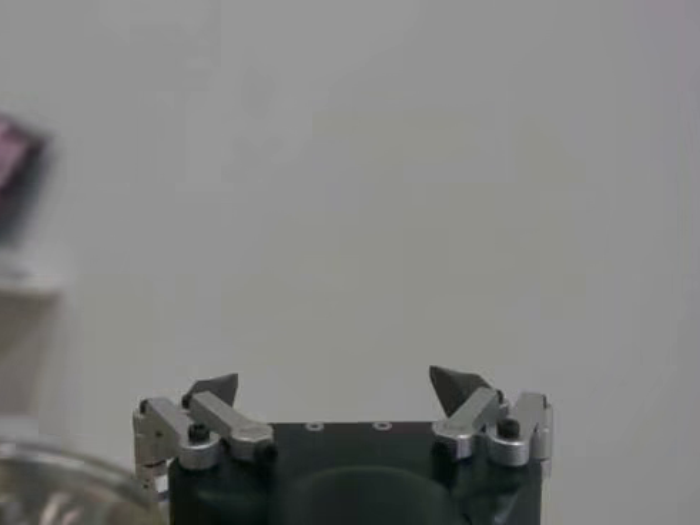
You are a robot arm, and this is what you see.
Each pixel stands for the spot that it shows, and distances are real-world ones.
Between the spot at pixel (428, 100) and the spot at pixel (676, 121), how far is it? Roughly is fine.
26 cm
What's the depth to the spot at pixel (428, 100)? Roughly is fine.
61 cm
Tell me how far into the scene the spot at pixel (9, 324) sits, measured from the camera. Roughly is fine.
87 cm
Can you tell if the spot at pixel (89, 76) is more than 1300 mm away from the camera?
no
